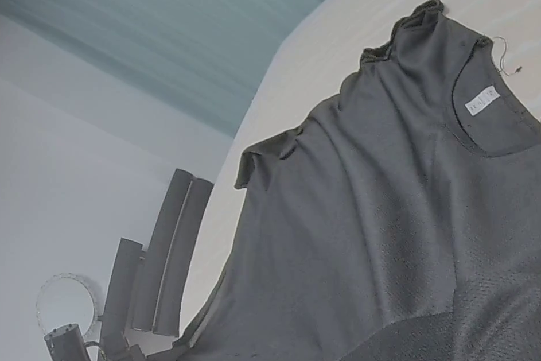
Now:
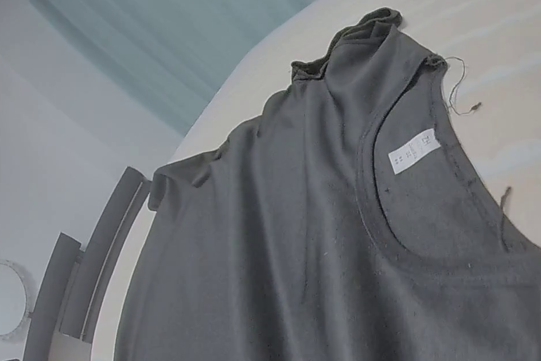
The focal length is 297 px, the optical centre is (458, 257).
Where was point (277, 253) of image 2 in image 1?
[393, 177]
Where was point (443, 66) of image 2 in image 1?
[490, 43]
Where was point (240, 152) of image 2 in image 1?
[331, 120]
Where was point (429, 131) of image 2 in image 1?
[491, 87]
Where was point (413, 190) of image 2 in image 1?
[487, 122]
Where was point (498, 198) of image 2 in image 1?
[539, 119]
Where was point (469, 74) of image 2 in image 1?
[509, 48]
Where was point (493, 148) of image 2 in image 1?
[533, 93]
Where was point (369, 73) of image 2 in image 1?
[433, 52]
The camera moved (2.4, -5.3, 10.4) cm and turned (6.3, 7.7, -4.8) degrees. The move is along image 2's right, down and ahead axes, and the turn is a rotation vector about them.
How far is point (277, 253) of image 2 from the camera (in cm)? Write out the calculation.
Match in image 1: (393, 177)
Lens distortion: too large to triangulate
Depth by eye ~ 18.3 cm
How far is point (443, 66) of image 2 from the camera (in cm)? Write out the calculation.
Match in image 1: (490, 43)
Lens distortion: too large to triangulate
Depth by eye ~ 20.2 cm
